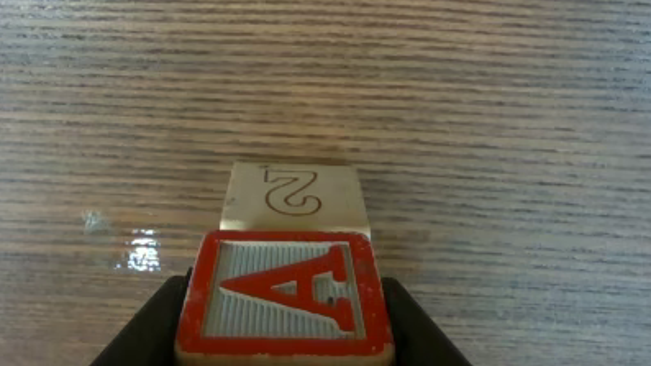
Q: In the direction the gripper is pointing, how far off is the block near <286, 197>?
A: 2.4 centimetres
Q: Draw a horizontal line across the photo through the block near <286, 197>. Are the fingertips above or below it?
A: below
